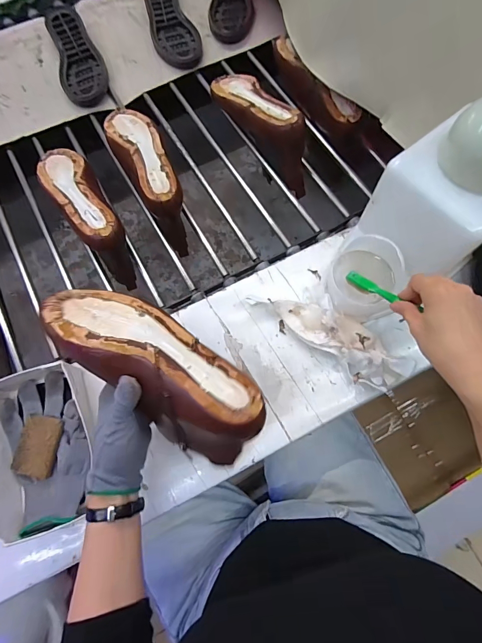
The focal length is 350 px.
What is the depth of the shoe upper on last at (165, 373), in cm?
34.7
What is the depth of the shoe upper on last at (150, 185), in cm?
61.9
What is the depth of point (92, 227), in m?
0.569
